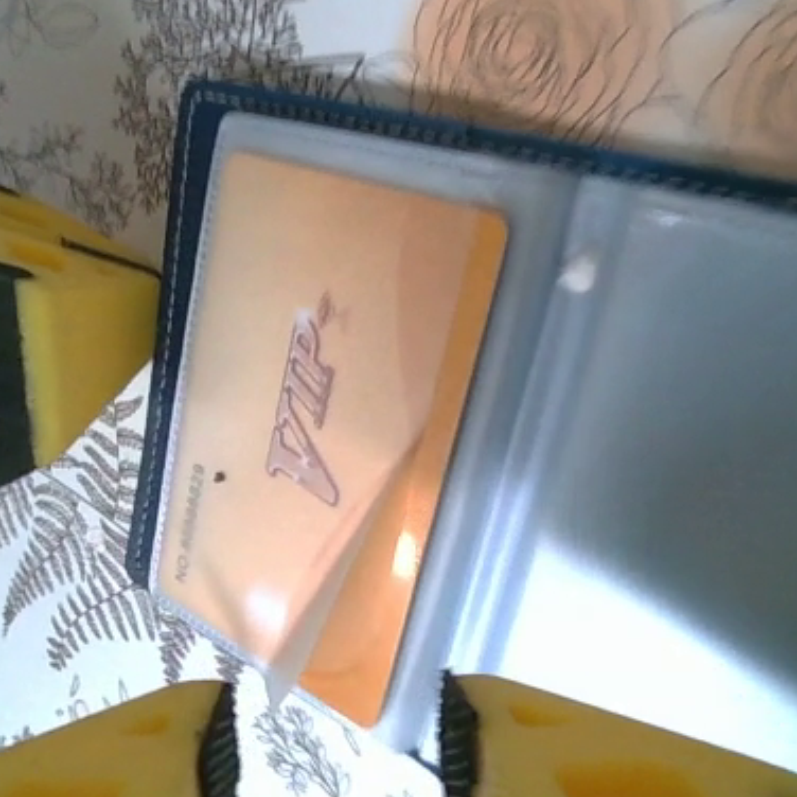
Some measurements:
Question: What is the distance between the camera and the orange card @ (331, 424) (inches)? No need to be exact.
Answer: Roughly 5 inches.

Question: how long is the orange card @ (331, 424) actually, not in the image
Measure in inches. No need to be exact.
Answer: Roughly 3 inches at its longest.

